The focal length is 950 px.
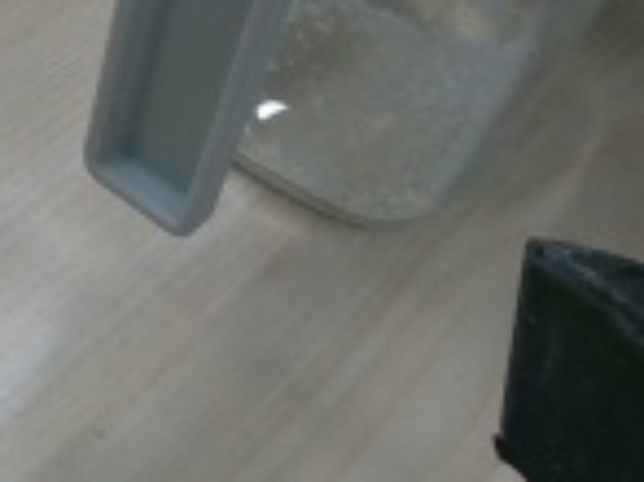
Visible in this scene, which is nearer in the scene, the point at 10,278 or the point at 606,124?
the point at 10,278

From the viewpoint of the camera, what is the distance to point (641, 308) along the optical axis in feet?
0.28

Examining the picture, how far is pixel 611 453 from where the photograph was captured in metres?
0.09

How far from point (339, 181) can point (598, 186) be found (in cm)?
6.4

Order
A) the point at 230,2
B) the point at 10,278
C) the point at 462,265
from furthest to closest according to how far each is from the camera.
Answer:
the point at 462,265
the point at 10,278
the point at 230,2

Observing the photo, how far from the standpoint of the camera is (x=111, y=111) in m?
0.14

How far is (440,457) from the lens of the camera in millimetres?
162

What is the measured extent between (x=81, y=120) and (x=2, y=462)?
0.07 m

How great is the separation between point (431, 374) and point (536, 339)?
7.6 centimetres

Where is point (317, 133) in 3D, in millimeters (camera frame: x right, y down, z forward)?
(-1, -19, 171)

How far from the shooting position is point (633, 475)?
85mm

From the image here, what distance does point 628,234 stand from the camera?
0.21 meters

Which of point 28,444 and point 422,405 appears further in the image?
point 422,405

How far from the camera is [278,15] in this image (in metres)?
0.12

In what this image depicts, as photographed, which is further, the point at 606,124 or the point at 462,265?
the point at 606,124

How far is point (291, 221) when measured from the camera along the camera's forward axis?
183mm

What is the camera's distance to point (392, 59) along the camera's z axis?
0.16m

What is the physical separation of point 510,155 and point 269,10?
0.10 metres

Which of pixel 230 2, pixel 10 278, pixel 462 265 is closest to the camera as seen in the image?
pixel 230 2

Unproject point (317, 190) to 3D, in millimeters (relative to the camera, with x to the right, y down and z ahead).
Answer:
(-2, -9, 179)

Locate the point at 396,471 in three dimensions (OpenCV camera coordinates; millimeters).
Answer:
(11, 36, 158)

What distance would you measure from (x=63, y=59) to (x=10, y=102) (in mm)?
17

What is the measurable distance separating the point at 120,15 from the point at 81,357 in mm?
57
